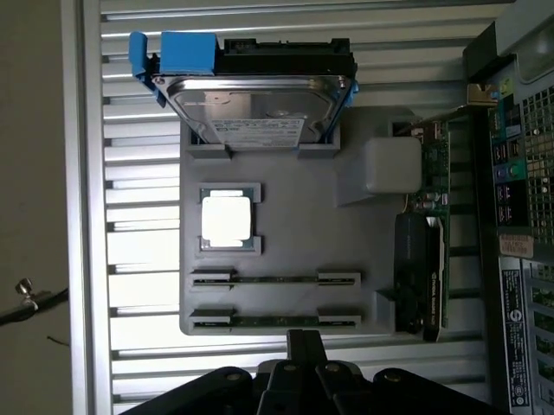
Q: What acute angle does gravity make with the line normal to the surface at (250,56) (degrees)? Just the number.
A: 4
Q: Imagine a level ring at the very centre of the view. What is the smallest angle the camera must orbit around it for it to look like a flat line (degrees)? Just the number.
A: 87
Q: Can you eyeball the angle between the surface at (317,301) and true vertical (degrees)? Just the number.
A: 89
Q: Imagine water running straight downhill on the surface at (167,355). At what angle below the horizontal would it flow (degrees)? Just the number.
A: 0
